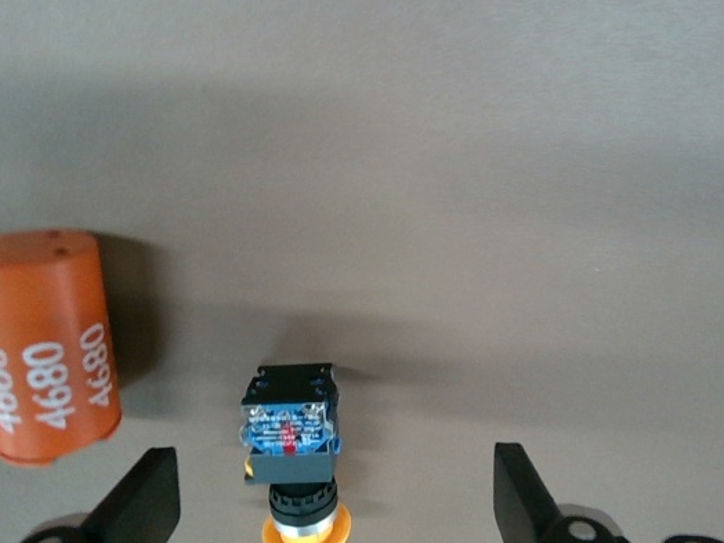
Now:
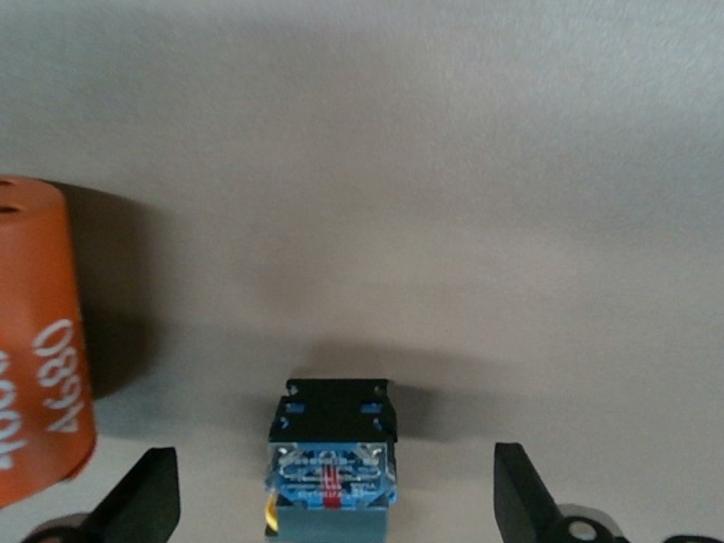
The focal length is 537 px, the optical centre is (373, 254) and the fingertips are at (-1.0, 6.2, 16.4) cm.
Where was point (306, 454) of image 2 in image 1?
[268, 413]
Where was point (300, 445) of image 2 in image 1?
[263, 406]
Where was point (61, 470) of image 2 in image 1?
[99, 432]
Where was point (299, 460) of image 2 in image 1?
[263, 418]
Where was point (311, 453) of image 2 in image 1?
[272, 413]
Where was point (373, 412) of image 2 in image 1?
[317, 384]
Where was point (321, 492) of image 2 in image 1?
[280, 442]
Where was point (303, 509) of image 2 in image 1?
[269, 456]
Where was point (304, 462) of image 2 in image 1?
[267, 419]
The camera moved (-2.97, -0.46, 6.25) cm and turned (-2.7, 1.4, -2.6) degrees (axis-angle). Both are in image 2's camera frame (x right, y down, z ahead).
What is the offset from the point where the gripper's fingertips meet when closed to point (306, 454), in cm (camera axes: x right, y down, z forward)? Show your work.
Match in image 1: (268, 413)
Lens distortion: small
Corrected for the turn = (268, 413) rotated by (2.7, -1.4, 2.6) degrees = (249, 381)
Disparity in y = 381 − 454 = -73 px
Pixels from centre = 381 − 254 = 127 px
Depth = (focal length × move down − pixels from centre × move ahead) / disparity = (537 × (-0.46) − 127 × 6.25) / (-73) = (-247.02 − 793.75) / (-73) = -1040.77 / (-73) = 14.3 cm
Right of the camera = (x − centre x) × depth / focal length = (306 − 373) × 14.3 / 537 = -1.8 cm
Down from the camera = (y − centre y) × depth / focal length = (454 − 254) × 14.3 / 537 = 5.3 cm
Offset = (right, down, depth) − fingertips = (-1.8, 5.3, 14.3) − (-1.0, 6.2, 16.4) = (-0.8, -0.9, -2.1) cm
Between the fingers? maybe
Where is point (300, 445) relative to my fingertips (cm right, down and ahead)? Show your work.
Match in image 1: (263, 406)
Lens distortion: small
Corrected for the turn = (263, 406) rotated by (2.7, -1.4, 2.6) degrees = (244, 374)
Disparity in y = 374 − 445 = -71 px
Pixels from centre = 374 − 254 = 120 px
Depth = (focal length × move down − pixels from centre × move ahead) / disparity = (537 × (-0.46) − 120 × 6.25) / (-71) = (-247.02 − 750) / (-71) = -997.02 / (-71) = 14.0 cm
Right of the camera = (x − centre x) × depth / focal length = (300 − 373) × 14.0 / 537 = -1.9 cm
Down from the camera = (y − centre y) × depth / focal length = (445 − 254) × 14.0 / 537 = 5.0 cm
Offset = (right, down, depth) − fingertips = (-1.9, 5.0, 14.0) − (-1.0, 6.2, 16.4) = (-0.9, -1.2, -2.4) cm
Between the fingers? maybe
